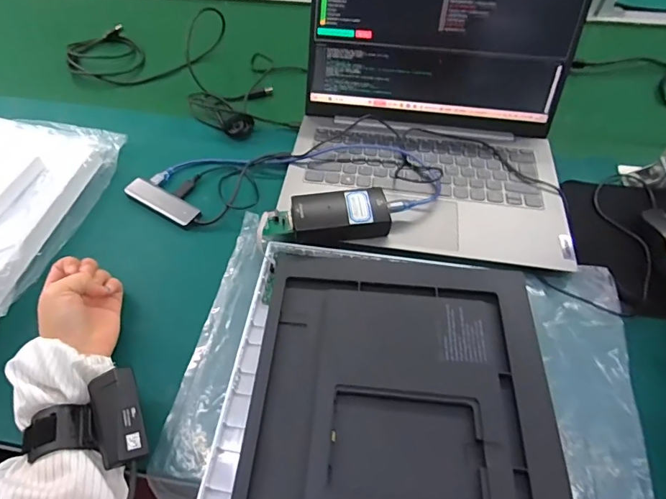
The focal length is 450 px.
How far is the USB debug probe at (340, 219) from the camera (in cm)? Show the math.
Edges: (291, 222), (390, 211)
Real span ~ 10.9 cm
Span in pixels = sqrt((390 - 291)**2 + (222 - 211)**2) = 100 px
Depth = focal length * real span / span in pixels = 450 * 10.9 / 100 = 49.0 cm
